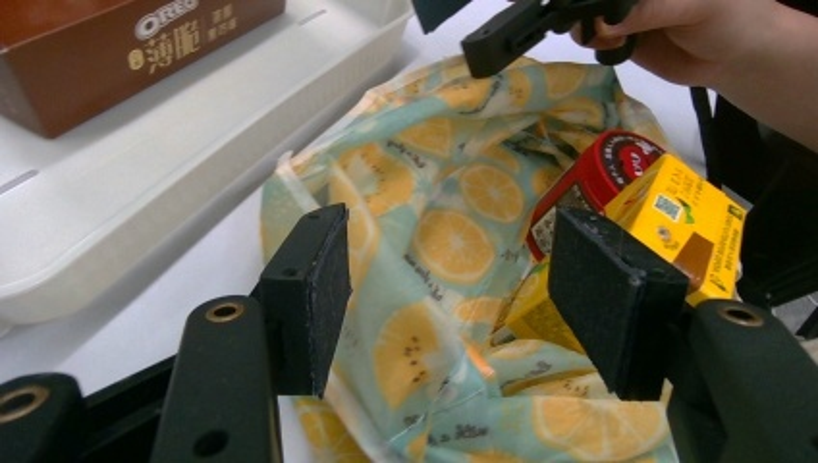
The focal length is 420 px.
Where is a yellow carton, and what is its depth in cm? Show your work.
Position in the image: (674, 211)
Edges: (641, 176), (735, 278)
Span in the image = sqrt((735 - 641)**2 + (278 - 176)**2) = 139 px
Physical span ~ 5.5 cm
Depth = focal length * physical span / span in the image = 420 * 5.5 / 139 = 16.6 cm
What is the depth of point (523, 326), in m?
0.199
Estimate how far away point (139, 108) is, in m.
0.235
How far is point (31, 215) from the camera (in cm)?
18.8
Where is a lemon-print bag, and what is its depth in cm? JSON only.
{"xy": [440, 159], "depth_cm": 21.4}
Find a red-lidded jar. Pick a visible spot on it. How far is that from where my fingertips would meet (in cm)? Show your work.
Where the fingertips would meet: pixel (446, 255), depth ~ 11.2 cm
Red-lidded jar: pixel (624, 153), depth ~ 22.3 cm
Ahead = object depth - fingertip depth = 22.3 - 11.2 = 11.1 cm
Right of the fingertips ~ 10.6 cm
Down from the fingertips ~ -4.8 cm
Distance = sqrt(ahead**2 + right**2 + down**2) = sqrt(11.1**2 + 10.6**2 + (-4.8)**2) = 16.1 cm
